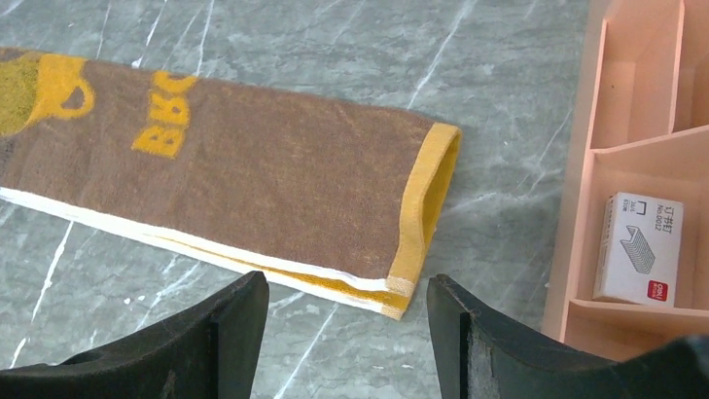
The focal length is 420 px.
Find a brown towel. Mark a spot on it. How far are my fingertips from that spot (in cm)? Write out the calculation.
Where the fingertips would meet: at (346, 284), depth ≈ 14.9 cm
Brown towel: at (281, 182), depth ≈ 29.0 cm
Forward = object depth - fingertip depth = 29.0 - 14.9 = 14.1 cm
Right of the fingertips ≈ -5.0 cm
Down from the fingertips ≈ -5.2 cm
Straight-line distance = sqrt(forward^2 + right^2 + down^2) = sqrt(14.1^2 + (-5.0)^2 + (-5.2)^2) = 15.8 cm
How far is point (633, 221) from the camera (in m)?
0.203
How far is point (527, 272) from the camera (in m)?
0.247
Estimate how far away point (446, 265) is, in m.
0.256
